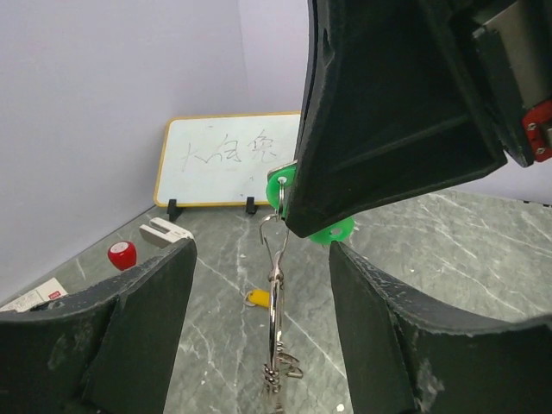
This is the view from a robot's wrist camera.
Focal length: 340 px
(1) Let me know the depth of point column 149, row 17.
A. 31 cm
B. 61 cm
C. 121 cm
Solution: B.
(2) Which is the more faraway one, point column 43, row 163 or point column 298, row 25?
A. point column 43, row 163
B. point column 298, row 25
Solution: B.
(3) For my depth test, please say which of point column 82, row 113 and point column 386, row 97 is the farther object.
A. point column 386, row 97
B. point column 82, row 113
Solution: B.
(4) In this picture, how far from the camera is point column 297, row 66?
A. 227 cm
B. 392 cm
C. 131 cm
D. 76 cm
Solution: D.
(5) Tell me the distance between point column 298, row 25 and point column 297, row 66.
A. 68 cm
B. 17 cm
C. 8 cm
D. 34 cm
Solution: C.
(6) Can you tell how far point column 56, row 132 is from the camera?
A. 5 cm
B. 25 cm
C. 53 cm
D. 12 cm
Solution: C.
